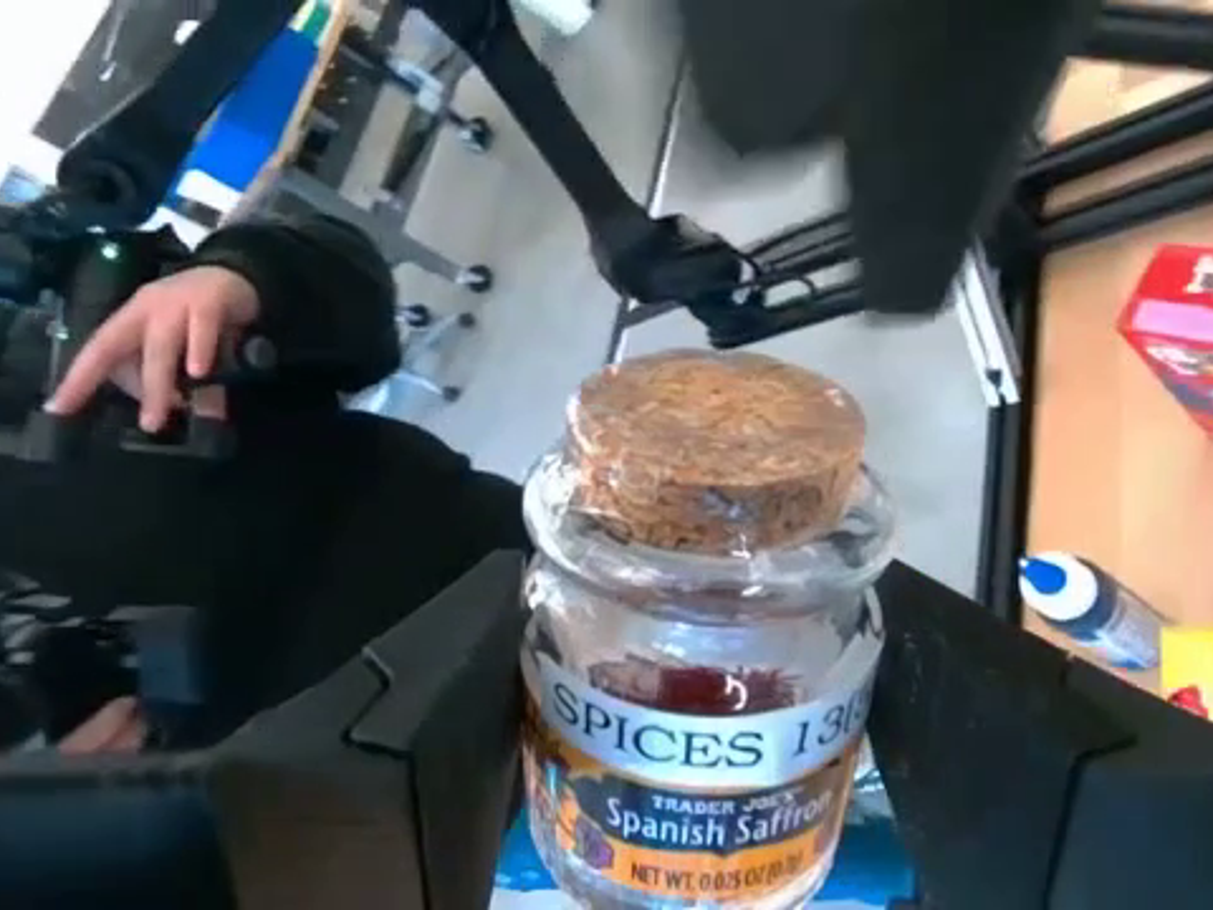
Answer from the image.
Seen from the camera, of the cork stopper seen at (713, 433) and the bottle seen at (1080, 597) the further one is the bottle.
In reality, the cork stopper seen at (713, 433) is 2.7 cm wide.
